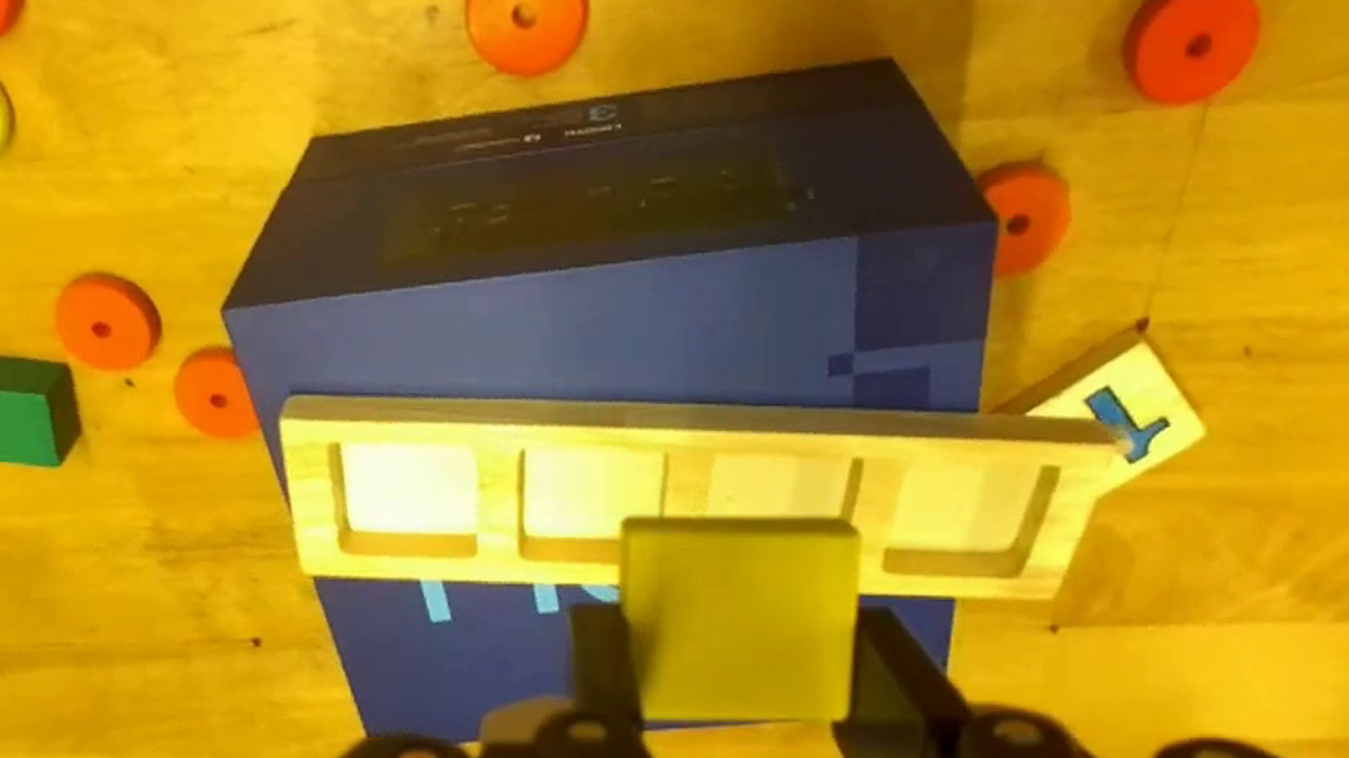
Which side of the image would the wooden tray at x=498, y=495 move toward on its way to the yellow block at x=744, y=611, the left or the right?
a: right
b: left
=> a
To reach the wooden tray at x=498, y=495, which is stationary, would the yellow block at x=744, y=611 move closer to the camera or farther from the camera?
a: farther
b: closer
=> a
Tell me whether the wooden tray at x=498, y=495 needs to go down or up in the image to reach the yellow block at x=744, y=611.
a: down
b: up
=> a
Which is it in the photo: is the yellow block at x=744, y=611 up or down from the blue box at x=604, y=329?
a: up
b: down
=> b
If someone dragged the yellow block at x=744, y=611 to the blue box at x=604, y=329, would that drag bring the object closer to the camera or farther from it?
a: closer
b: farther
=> b
